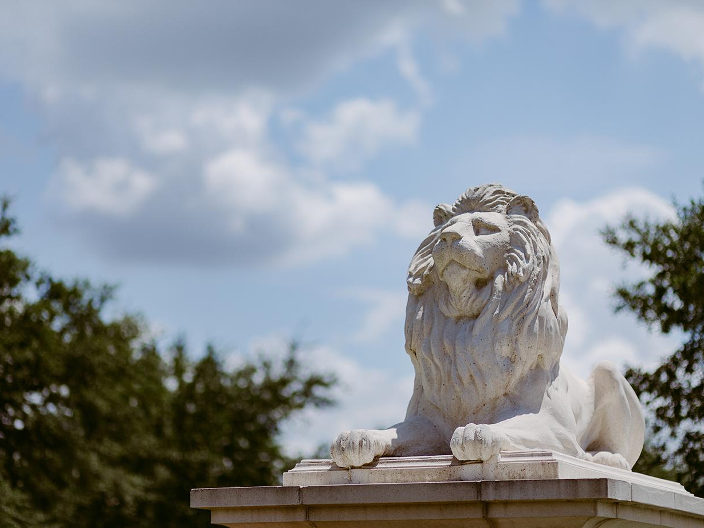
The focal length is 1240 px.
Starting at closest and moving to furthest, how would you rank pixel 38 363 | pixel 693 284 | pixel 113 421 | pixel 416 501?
pixel 416 501 < pixel 693 284 < pixel 38 363 < pixel 113 421

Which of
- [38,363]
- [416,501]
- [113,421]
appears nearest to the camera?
[416,501]

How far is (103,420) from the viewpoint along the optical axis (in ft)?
95.7

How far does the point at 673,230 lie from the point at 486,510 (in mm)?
12193

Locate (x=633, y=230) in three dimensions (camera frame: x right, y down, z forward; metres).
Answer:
(4.26, -0.51, 18.70)

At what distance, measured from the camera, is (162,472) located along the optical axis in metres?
28.5

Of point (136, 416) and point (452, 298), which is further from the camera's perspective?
point (136, 416)

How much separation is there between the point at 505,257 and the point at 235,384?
23.3 meters

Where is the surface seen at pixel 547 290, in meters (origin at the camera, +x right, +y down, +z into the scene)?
(1.30, 0.17, 8.23)

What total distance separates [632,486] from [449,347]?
1643 millimetres

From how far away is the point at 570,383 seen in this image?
872cm

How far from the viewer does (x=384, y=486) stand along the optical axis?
7.33 metres

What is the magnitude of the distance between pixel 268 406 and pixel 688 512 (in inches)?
911

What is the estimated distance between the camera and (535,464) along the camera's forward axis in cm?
720

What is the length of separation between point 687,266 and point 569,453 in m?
10.6

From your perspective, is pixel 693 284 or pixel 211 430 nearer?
pixel 693 284

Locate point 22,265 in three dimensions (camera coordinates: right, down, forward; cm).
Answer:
(-681, 3, 2560)

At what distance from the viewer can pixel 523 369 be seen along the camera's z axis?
8.04m

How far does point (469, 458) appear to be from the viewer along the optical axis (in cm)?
731

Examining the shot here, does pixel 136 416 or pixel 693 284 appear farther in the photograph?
pixel 136 416

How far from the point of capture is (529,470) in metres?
7.20

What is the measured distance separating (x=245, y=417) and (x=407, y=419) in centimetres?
2220

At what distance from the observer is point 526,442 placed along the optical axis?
301 inches
